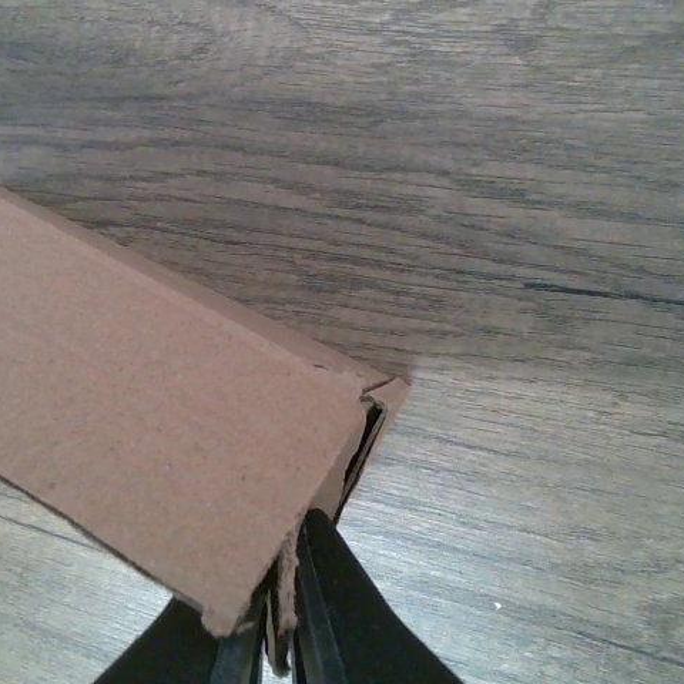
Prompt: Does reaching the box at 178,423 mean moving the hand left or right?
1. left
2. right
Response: 1.

